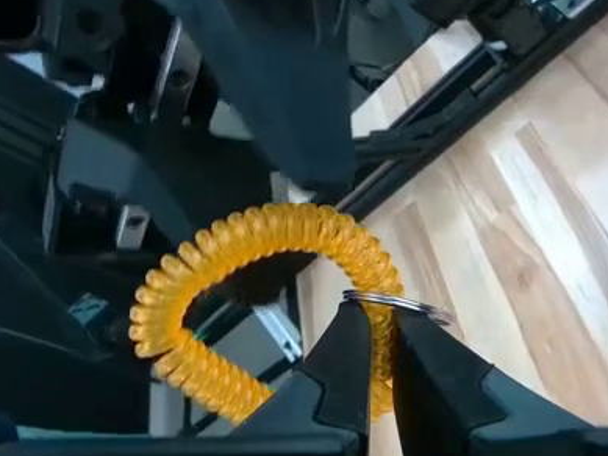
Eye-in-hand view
What's the distance to point (158, 91) from the camera position?
approximately 5.9 inches
So how far away from us is point (500, 24) in this picture?
approximately 16.9 inches
i need the depth for point (85, 17)
approximately 5.6 inches
